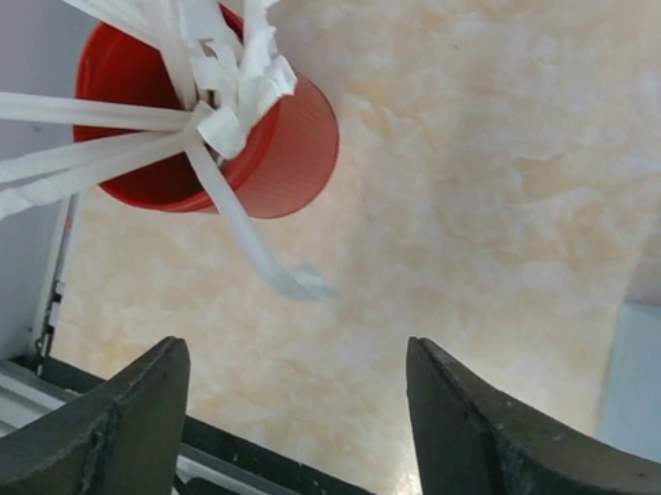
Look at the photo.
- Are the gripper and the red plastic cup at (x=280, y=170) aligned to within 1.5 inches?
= no
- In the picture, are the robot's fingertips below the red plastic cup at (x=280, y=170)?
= yes
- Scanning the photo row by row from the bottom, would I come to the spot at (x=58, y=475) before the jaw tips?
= yes
